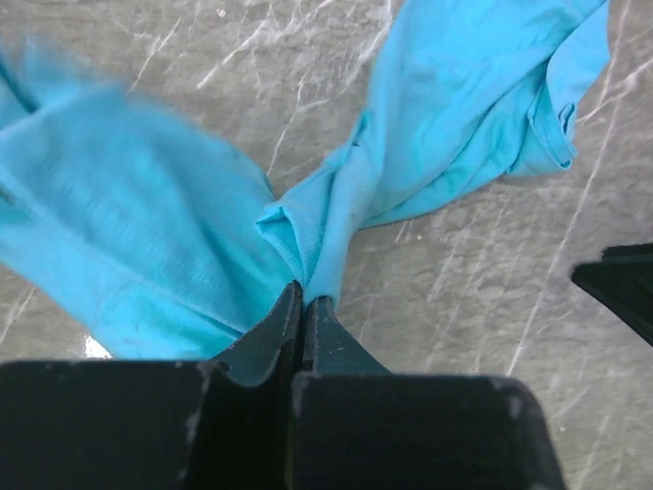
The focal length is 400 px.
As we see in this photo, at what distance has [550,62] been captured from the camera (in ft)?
1.16

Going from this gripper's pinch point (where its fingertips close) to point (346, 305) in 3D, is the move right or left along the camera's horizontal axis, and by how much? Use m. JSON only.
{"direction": "right", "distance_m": 0.025}

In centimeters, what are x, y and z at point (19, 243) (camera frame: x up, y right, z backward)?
(0.3, -21.5, -27.8)

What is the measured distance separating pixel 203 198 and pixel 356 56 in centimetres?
18.7

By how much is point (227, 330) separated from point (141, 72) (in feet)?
0.72

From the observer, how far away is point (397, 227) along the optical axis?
1.183 feet

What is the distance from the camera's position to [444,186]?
13.80 inches

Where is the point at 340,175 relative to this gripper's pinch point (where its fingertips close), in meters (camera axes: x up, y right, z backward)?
(0.063, 0.015, -0.099)

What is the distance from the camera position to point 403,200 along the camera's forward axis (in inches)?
13.33

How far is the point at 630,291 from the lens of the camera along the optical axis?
0.795 ft

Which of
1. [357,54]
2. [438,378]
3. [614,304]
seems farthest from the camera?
[357,54]

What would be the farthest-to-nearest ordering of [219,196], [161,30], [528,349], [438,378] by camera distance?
[528,349] > [161,30] > [219,196] > [438,378]

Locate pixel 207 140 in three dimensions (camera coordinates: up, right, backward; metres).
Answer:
(0.086, -0.094, -0.320)

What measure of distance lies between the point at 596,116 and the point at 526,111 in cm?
10.2

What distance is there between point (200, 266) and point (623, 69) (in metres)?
0.46

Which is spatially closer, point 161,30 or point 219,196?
point 219,196

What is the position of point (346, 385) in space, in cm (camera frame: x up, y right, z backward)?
(-1.1, 0.2, -3.3)

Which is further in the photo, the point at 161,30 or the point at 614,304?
the point at 161,30

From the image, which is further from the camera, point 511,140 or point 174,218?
point 511,140

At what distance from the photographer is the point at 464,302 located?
1.226 ft

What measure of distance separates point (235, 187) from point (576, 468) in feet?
1.41

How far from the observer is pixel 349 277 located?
353mm

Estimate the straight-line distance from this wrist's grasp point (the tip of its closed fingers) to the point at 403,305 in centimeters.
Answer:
23.0

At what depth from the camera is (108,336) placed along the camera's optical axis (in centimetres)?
27.3

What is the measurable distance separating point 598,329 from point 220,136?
1.346ft

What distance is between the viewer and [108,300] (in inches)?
10.61

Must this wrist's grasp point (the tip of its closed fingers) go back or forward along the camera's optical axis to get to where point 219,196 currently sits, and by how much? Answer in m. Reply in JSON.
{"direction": "forward", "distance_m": 0.149}
